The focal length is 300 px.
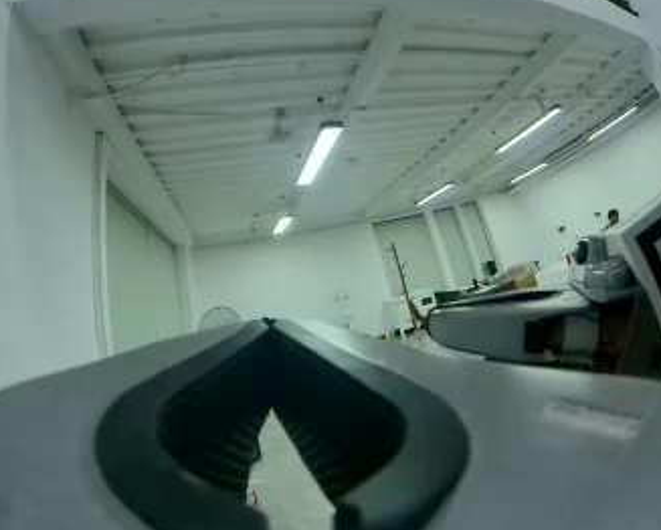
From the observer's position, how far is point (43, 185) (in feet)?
3.130

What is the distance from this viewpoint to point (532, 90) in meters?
3.045

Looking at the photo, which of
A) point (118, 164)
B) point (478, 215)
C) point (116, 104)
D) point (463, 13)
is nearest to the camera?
point (463, 13)

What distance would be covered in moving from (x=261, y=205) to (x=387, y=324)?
3.396m

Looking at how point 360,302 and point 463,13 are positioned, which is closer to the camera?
point 463,13

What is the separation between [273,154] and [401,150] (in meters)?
1.855

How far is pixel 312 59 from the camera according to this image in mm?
1763

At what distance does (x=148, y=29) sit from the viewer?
1.122 m

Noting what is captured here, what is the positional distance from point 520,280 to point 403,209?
289.9 centimetres

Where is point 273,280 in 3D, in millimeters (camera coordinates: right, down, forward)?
(-1019, 297, 5665)

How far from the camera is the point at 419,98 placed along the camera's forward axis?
269.4cm

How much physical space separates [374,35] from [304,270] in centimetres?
457.1

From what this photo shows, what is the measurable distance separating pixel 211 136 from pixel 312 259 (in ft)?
12.426

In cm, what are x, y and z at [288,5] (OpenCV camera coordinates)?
(-14.4, -116.8, 105.7)

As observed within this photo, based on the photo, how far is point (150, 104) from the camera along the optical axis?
1703 mm

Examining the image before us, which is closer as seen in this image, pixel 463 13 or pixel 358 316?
pixel 463 13

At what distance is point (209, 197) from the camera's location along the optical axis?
3.830 meters

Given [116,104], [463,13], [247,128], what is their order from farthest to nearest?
[247,128] > [116,104] > [463,13]

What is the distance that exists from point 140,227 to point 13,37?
8.607 feet

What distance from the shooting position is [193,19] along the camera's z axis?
1.164m

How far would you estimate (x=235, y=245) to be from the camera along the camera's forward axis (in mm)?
5524

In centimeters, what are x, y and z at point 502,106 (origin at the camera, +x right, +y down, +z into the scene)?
(198.9, -161.0, 298.7)

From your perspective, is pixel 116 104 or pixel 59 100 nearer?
pixel 59 100
